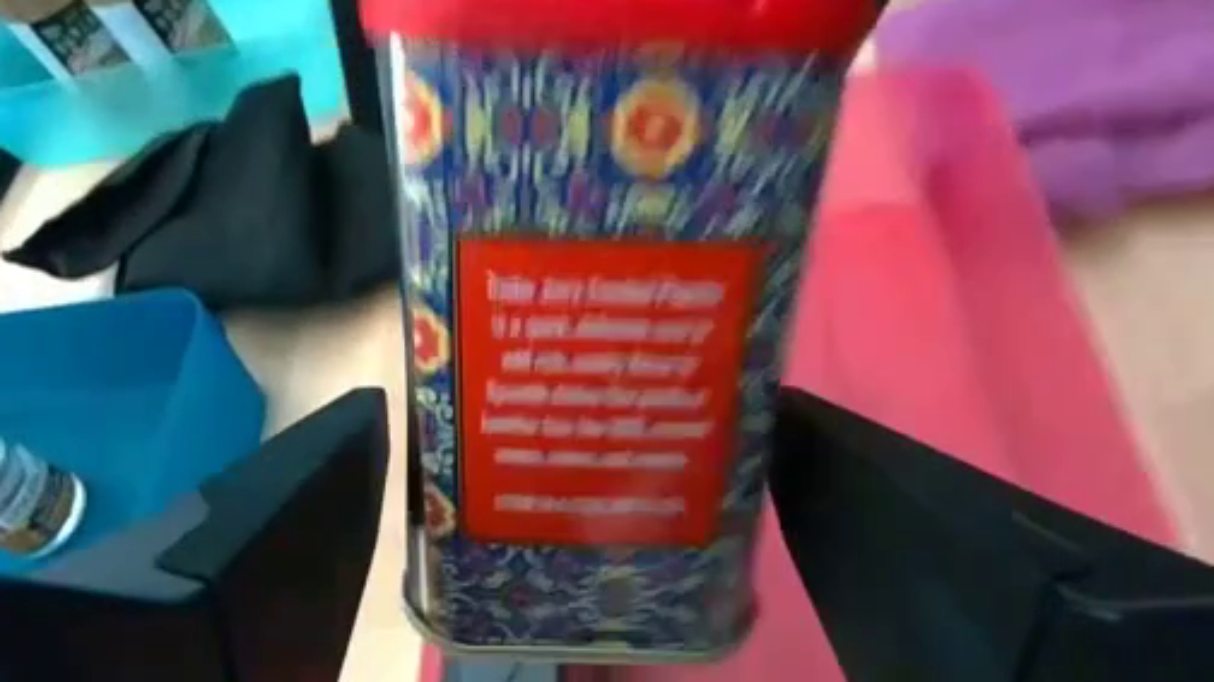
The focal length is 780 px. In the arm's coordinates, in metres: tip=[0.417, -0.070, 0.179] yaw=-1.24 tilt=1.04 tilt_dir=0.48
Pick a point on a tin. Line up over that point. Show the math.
Tin: at (600, 314)
Spot straight below the gripper: (569, 432)
Error right in the image ≈ 0.009 m
Error up in the image ≈ -0.004 m
Image right, in the arm's axes = (cos(yaw), sin(yaw)) = (cos(-1.24), sin(-1.24)) = (0.325, -0.946)
Image up, in the arm's axes = (-sin(yaw), cos(yaw)) = (0.946, 0.325)
Move = error right × image right + error up × image up = 0.009 × (0.325, -0.946) + (-0.004) × (0.946, 0.325) = (-0.001, -0.010) m
Target = tip + move = (0.417, -0.070) + (-0.001, -0.010) = (0.416, -0.080) m
Length of the move = √((-0.001)² + (-0.010)²) = 0.010 m
Already lined up (within 0.02 m)? 0.010 < 0.02, so yes
